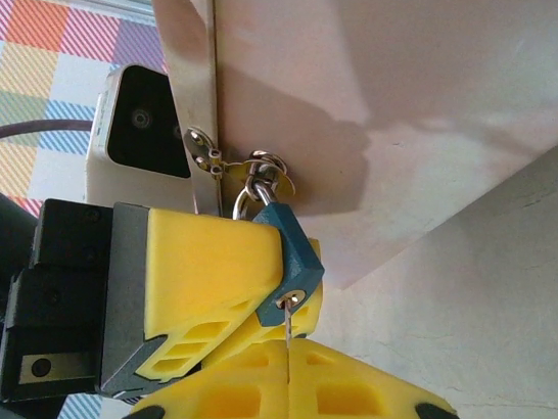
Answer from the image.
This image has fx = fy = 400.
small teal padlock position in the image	(303, 253)
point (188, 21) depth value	3.3 in.
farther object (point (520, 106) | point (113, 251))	Point (113, 251).
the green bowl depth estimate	Green bowl not found.
